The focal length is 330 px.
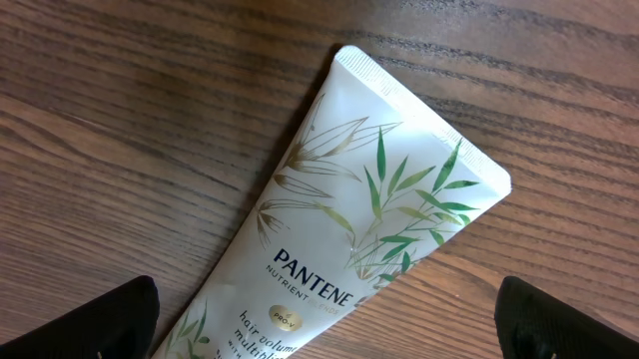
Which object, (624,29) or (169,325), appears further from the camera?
(169,325)

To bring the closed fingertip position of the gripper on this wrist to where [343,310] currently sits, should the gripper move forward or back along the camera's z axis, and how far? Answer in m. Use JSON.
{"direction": "forward", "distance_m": 0.022}

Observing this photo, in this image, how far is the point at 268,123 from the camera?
122 millimetres

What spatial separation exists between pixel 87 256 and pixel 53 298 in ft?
0.126

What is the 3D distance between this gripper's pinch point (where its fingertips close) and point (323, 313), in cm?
2.3

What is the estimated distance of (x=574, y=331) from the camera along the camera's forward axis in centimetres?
6.4

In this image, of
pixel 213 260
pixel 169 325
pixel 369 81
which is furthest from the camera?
pixel 169 325

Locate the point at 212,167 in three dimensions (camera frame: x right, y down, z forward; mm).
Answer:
(-43, -5, 130)

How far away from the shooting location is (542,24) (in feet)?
0.347

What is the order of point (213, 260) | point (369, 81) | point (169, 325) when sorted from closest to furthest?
1. point (369, 81)
2. point (213, 260)
3. point (169, 325)

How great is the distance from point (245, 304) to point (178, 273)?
0.057 meters

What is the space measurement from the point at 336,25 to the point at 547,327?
100mm

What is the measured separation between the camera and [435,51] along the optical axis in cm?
11.0

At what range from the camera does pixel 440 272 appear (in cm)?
15.5

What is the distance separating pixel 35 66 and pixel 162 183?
0.058 meters

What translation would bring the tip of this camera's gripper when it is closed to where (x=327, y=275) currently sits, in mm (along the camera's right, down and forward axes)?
(3, -1, 14)

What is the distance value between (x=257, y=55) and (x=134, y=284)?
0.080 metres

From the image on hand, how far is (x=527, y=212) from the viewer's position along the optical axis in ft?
0.456

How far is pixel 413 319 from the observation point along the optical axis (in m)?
0.170

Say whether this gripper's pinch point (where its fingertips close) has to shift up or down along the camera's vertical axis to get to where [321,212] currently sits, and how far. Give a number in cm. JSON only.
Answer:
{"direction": "up", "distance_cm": 2.3}

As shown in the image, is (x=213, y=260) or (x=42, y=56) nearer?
(x=42, y=56)

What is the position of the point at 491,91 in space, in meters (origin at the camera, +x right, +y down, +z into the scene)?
(0.062, -0.032, 0.116)

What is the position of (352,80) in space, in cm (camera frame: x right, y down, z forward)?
(1.0, -3.2, 10.4)

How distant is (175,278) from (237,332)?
5.7 cm

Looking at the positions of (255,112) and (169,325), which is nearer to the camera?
(255,112)

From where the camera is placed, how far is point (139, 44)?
0.109 metres

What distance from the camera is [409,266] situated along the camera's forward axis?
0.386 feet
